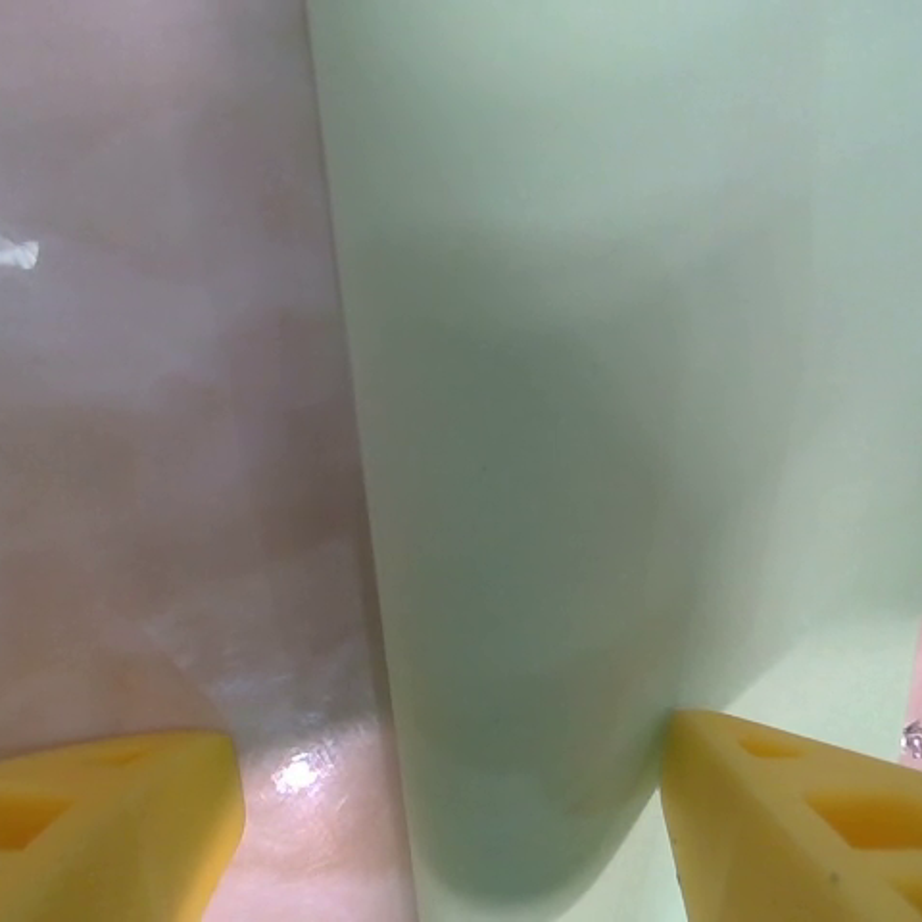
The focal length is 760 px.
What lateral offset separates the thin mint-green paper sheet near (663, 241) from the gripper's fingertips in m? Answer: 0.023 m to the right
In the approach direction, what's the distance between the fingertips and the thin mint-green paper sheet in m? Answer: 0.013 m
